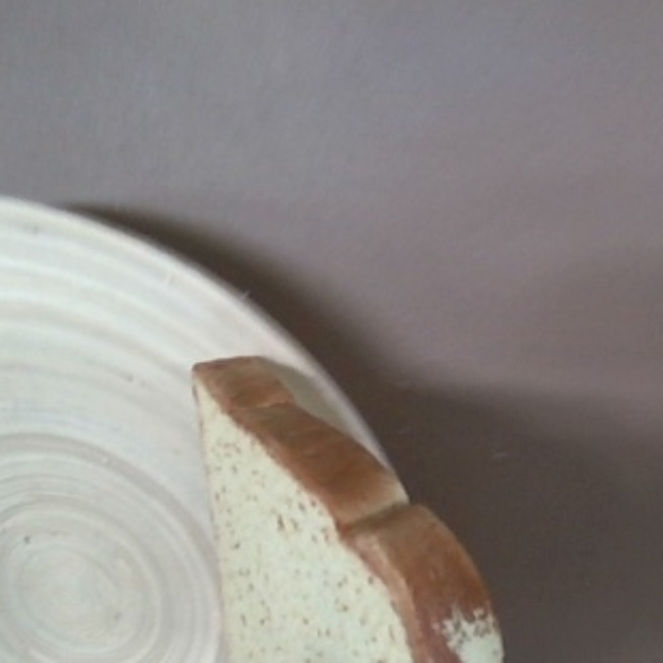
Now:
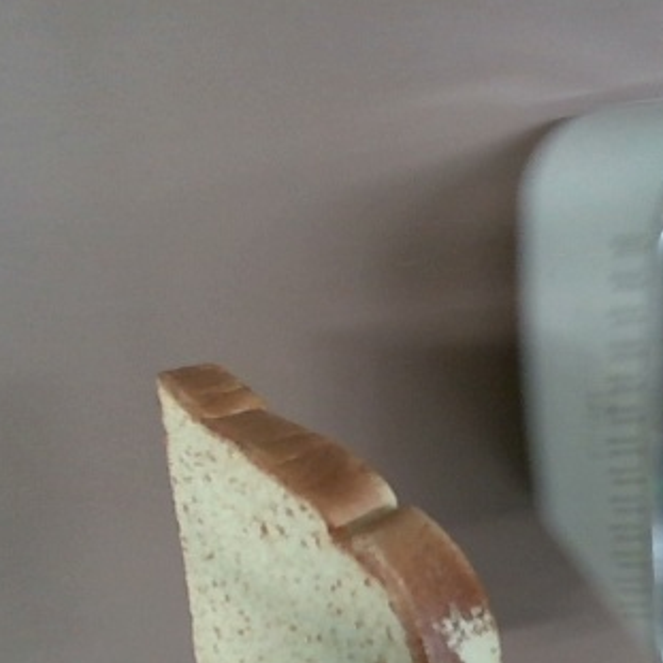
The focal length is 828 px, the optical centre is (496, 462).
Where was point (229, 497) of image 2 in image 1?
moved
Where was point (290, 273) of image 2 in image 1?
out of view
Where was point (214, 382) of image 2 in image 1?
moved
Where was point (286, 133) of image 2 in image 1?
out of view
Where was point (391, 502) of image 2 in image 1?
moved
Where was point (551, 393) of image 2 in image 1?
out of view
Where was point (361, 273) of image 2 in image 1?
out of view
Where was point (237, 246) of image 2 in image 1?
out of view
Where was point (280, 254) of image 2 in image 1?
out of view
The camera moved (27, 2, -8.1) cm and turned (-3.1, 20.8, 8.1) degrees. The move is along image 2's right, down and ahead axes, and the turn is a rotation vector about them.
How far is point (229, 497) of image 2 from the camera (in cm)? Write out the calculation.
Same point in image 1: it moved, so can't triangulate
Estimated depth ≈ 18.6 cm
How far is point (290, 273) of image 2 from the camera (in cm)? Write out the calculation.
Same point in image 1: out of view, so can't triangulate
Estimated depth ≈ 41.1 cm
